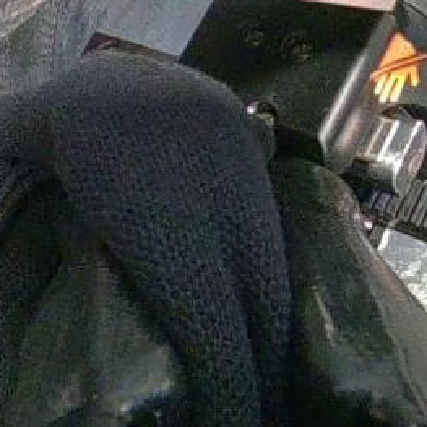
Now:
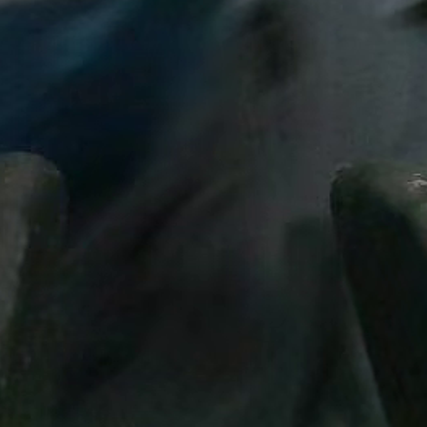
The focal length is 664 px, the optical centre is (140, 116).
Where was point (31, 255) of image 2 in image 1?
on the gripper
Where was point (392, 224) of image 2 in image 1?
on the gripper
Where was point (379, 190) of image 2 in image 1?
on the gripper
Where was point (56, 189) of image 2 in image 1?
on the gripper
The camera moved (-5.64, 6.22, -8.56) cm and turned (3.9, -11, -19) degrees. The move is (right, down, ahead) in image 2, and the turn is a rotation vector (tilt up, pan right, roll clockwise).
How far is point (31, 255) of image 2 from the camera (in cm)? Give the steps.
In image 1: it moves with the camera, so can't triangulate
Depth by eye ~ 6.8 cm
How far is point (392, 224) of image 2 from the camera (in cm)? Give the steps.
In image 1: it moves with the camera, so can't triangulate
Depth by eye ~ 7.8 cm
